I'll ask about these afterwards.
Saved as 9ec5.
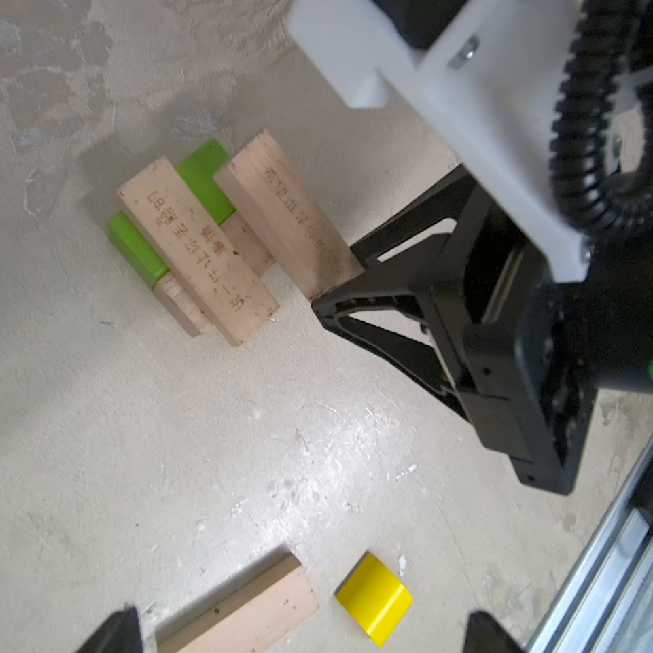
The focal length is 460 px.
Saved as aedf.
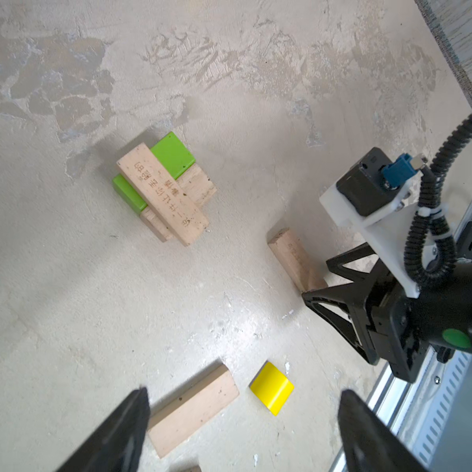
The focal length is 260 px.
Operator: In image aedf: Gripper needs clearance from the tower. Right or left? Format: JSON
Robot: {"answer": "right"}
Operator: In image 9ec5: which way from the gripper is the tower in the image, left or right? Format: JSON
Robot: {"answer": "left"}
